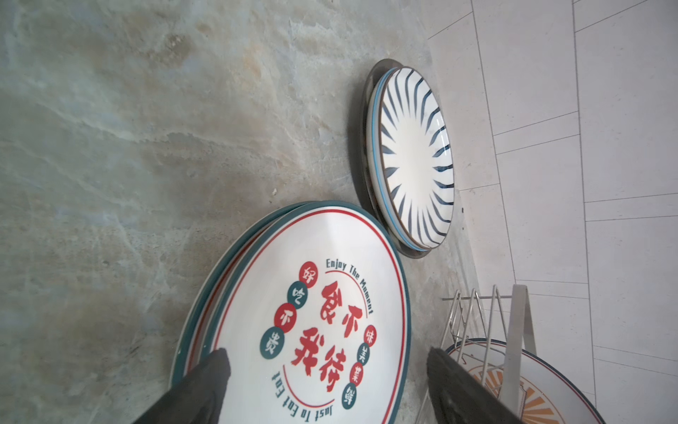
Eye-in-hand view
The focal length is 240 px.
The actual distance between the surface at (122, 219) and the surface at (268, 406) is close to 12.7 centimeters.
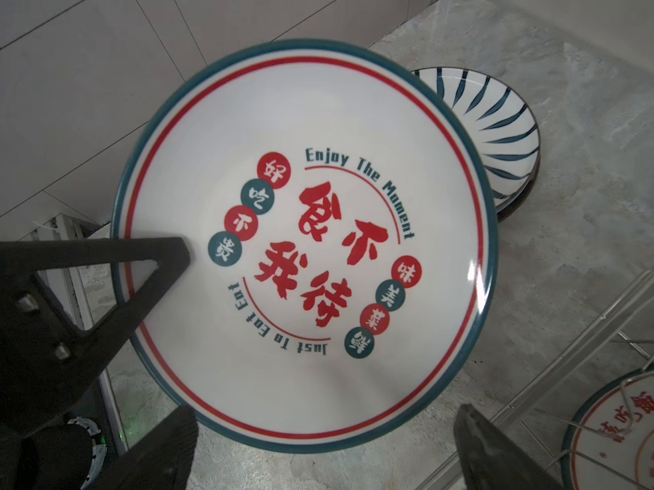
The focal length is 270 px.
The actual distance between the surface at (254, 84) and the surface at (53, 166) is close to 38.5 centimeters.
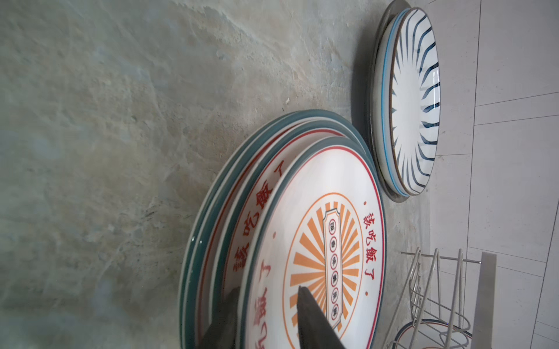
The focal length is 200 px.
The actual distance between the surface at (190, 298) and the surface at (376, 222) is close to 18.6 centimeters.
